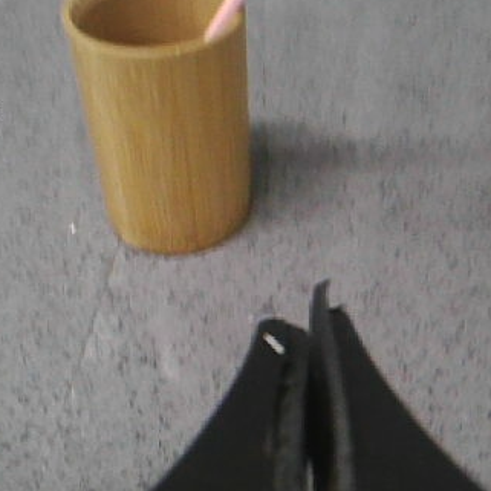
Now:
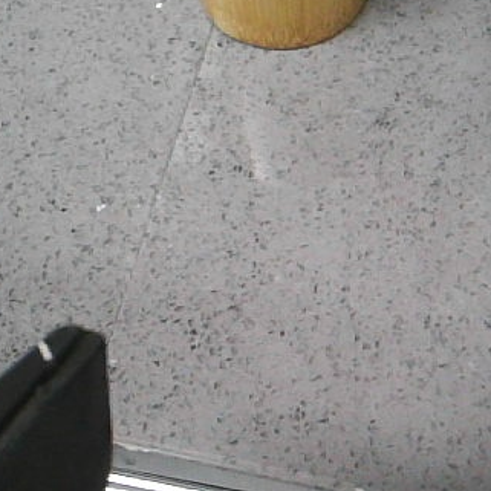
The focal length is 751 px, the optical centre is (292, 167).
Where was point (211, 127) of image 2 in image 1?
[119, 326]
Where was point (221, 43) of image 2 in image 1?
[127, 254]
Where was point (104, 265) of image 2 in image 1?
[22, 458]
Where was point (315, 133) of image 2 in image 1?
[211, 323]
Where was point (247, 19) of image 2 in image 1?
[148, 232]
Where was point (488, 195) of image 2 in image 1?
hidden
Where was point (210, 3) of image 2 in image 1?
[117, 222]
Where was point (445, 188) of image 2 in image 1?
hidden
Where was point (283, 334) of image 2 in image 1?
out of view
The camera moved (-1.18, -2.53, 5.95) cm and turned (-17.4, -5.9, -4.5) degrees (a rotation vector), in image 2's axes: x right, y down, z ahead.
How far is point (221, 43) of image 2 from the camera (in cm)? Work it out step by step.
Same point in image 1: (127, 254)
Lens distortion: small
Corrected for the turn = (127, 254) rotated by (17.4, 5.9, 4.5) degrees = (208, 14)
Parallax in y = 14 − 43 = -29 px
Pixels from centre = 14 − 167 = -153 px
Depth = (focal length × move down − pixels from centre × move ahead) ÷ parallax = (751 × (-2.53) − (-153) × 5.95) ÷ (-29) = (-1900.03 − (-910.35)) ÷ (-29) = -989.68 ÷ (-29) = 34.1 cm
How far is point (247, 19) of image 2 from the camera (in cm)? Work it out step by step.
Same point in image 1: (148, 232)
Lens distortion: small
Corrected for the turn = (148, 232) rotated by (17.4, 5.9, 4.5) degrees = (230, -7)
Parallax in y = -7 − 19 = -26 px
Pixels from centre = -7 − 167 = -174 px
Depth = (focal length × move down − pixels from centre × move ahead) ÷ parallax = (751 × (-2.53) − (-174) × 5.95) ÷ (-26) = (-1900.03 − (-1035.3)) ÷ (-26) = -864.73 ÷ (-26) = 33.3 cm
